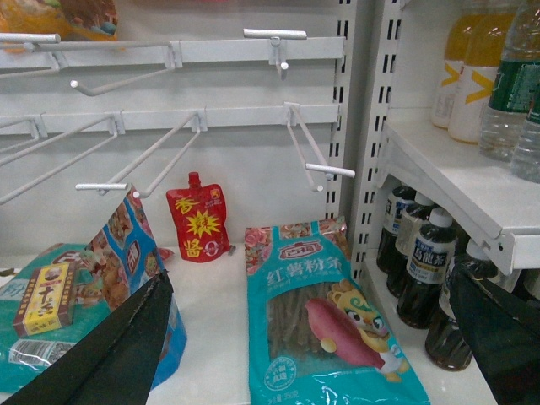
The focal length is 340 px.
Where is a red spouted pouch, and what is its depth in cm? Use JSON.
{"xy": [197, 207], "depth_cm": 59.3}
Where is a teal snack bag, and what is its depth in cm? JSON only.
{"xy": [323, 348], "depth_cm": 41.4}
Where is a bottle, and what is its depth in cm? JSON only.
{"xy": [518, 76], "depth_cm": 37.3}
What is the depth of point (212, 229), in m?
0.620
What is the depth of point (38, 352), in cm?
40.1
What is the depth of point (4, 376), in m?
0.399
